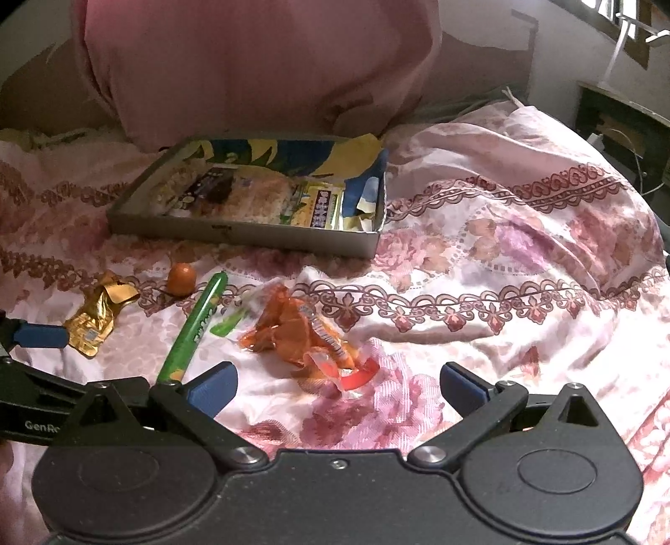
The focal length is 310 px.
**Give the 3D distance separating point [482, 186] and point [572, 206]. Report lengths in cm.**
13.9

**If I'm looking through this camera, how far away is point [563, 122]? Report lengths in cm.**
67.7

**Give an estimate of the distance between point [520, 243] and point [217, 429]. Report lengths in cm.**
34.5

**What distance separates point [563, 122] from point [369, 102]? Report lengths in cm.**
66.4

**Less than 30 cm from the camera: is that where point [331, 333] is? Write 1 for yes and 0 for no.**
1

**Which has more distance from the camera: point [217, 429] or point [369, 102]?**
point [369, 102]

